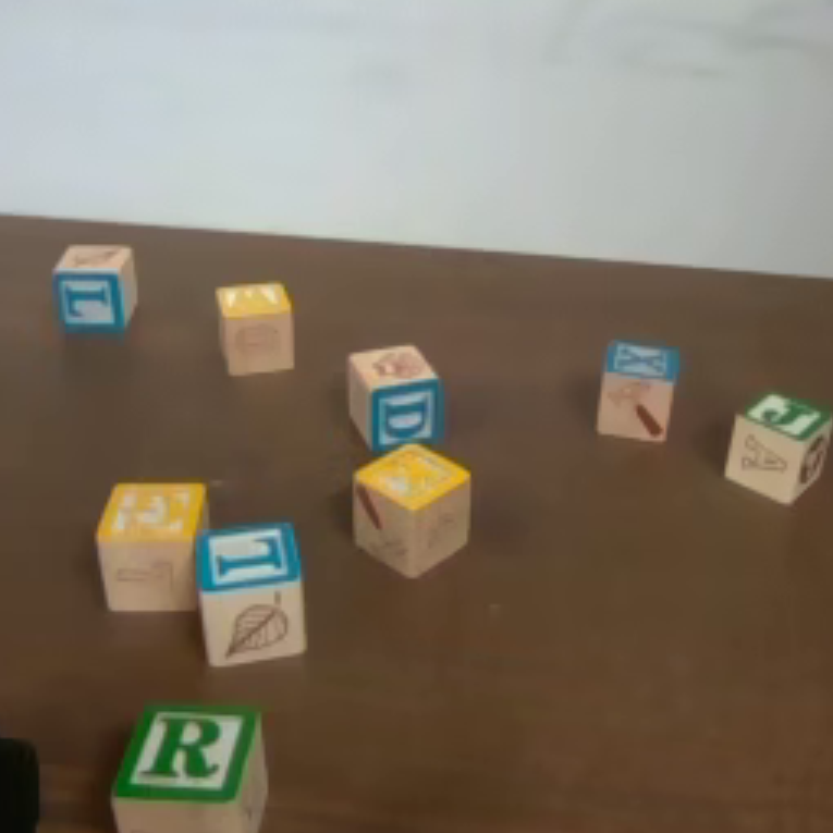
(1) Suppose a fan blew on the plain-faced cube at <785, 429> from the side that faces away from the centre of the picture. Which way would it get pushed, right or left?
Solution: left
(2) Would the left-right distance between the plain-faced cube at <785, 429> and the wooden cube at <191, 782> start shrinking if the plain-faced cube at <785, 429> rolled toward the right of the picture?
Solution: no
(3) A robot must accept the correct claim about distance to the camera. Which does it accept: the wooden cube at <191, 782> is nearer or the plain-faced cube at <785, 429> is nearer?
Solution: the wooden cube is nearer
(4) If the plain-faced cube at <785, 429> were put where the wooden cube at <191, 782> is and the wooden cube at <191, 782> where the plain-faced cube at <785, 429> is, would the wooden cube at <191, 782> be moving away from the camera?
Solution: yes
